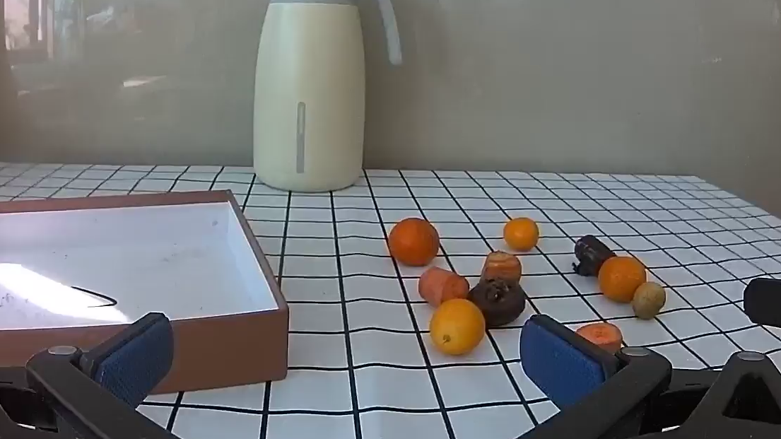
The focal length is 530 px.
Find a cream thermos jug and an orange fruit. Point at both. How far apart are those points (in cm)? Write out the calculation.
Cream thermos jug: at (312, 49), depth ≈ 55.6 cm
Orange fruit: at (456, 326), depth ≈ 29.9 cm
Gap in the image plane ≈ 25.4 cm
Depth gap = 55.6 − 29.9 = 25.7 cm
Total distance = √(gap in the image plane² + depth gap²) = √(25.4² + 25.7²) = 36.1 cm
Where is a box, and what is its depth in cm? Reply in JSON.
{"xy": [1, 282], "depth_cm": 33.8}
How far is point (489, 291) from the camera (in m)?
0.34
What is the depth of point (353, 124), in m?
0.60
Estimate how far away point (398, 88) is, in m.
0.70
